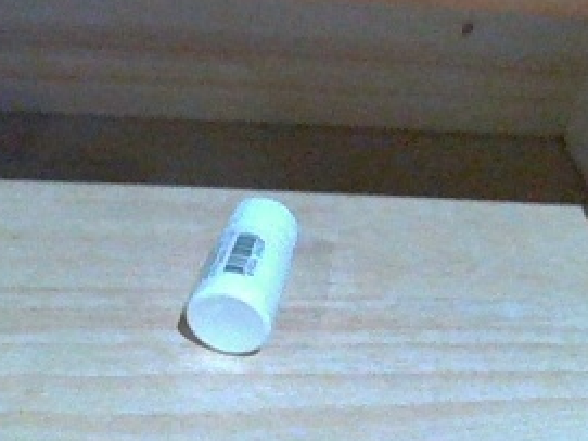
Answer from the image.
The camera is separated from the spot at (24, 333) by 296mm.
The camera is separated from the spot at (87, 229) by 341mm.
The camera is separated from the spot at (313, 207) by 368mm.
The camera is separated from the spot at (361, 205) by 373mm.
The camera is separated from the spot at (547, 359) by 312mm.
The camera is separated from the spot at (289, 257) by 328mm.
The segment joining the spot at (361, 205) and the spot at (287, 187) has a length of 32mm.
